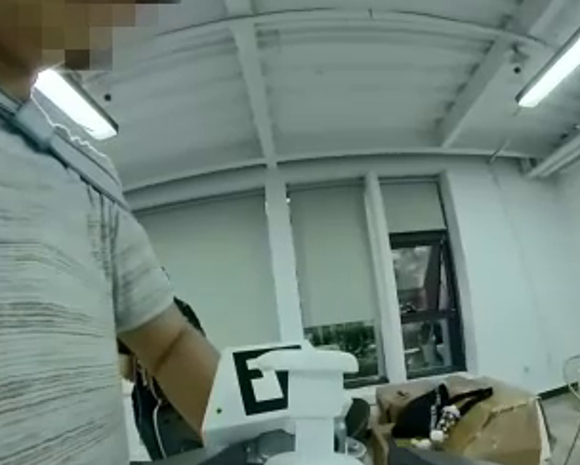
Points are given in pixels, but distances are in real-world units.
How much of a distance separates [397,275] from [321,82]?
1939 millimetres

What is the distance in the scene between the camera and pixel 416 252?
9.516 ft

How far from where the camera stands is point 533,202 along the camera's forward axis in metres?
2.714

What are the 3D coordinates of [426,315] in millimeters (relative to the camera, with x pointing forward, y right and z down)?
(2702, 1435, 826)

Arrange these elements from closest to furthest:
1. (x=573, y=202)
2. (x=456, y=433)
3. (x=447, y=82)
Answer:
(x=456, y=433), (x=447, y=82), (x=573, y=202)

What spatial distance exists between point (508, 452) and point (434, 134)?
2.821m

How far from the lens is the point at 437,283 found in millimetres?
2807

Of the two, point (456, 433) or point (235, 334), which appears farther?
point (235, 334)

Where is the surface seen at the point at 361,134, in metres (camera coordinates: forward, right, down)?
(2.800, 0.682, -0.984)

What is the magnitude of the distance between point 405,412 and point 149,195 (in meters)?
3.131

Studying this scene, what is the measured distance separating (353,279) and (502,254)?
162.9cm

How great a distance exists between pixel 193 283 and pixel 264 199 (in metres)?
1.123

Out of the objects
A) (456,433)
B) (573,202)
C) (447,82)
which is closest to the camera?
(456,433)

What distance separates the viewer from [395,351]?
2371mm

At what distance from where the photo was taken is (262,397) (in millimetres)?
148

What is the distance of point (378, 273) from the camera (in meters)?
2.682

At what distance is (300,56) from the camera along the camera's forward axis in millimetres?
1941

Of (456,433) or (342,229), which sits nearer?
(456,433)

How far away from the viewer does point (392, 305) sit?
249.8 centimetres

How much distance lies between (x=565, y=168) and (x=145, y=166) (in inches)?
181.25

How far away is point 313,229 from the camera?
2.937 m

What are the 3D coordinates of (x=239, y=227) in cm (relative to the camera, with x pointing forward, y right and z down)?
(297.0, -51.9, -5.6)

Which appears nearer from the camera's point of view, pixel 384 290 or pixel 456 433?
pixel 456 433
